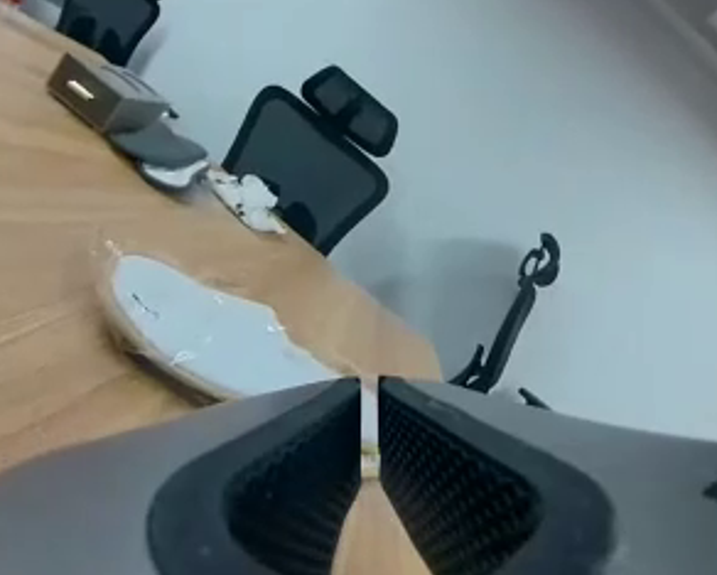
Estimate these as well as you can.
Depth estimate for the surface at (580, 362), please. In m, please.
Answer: The depth is 1.680 meters.
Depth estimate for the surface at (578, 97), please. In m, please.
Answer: The depth is 1.406 meters.
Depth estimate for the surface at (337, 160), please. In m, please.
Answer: The depth is 1.159 meters.
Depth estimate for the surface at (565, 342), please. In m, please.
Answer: The depth is 1.665 meters.
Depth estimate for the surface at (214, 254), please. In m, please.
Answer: The depth is 0.455 meters.
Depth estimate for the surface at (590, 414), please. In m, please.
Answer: The depth is 1.728 meters.
